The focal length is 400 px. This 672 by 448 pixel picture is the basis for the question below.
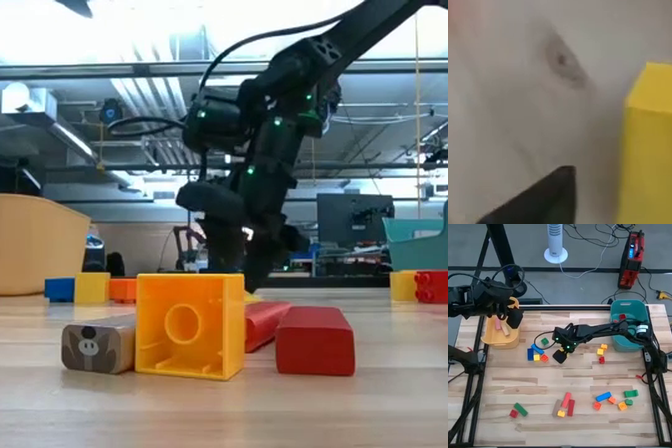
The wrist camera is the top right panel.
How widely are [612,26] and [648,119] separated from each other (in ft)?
0.091

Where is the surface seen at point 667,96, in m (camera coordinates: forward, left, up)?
(0.076, -0.021, 0.003)

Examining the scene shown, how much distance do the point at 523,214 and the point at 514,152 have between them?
2.8 cm

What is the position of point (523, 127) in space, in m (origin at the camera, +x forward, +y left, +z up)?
(0.102, 0.008, -0.004)

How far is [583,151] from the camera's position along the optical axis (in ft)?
0.319

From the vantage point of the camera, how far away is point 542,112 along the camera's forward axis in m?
0.100

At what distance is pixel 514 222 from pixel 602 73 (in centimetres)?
3.9

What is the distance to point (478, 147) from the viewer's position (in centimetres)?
10.6

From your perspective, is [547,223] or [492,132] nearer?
[547,223]

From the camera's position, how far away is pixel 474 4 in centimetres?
10.2

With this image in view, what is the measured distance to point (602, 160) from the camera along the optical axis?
0.315 feet

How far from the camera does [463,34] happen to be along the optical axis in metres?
0.104

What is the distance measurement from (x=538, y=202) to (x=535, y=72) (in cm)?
3.2

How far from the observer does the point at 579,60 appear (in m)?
0.095

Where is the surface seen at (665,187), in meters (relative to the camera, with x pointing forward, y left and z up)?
(0.079, -0.021, -0.015)

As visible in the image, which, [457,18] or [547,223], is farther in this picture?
[457,18]

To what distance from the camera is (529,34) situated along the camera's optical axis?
0.099 metres

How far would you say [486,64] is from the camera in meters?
0.103
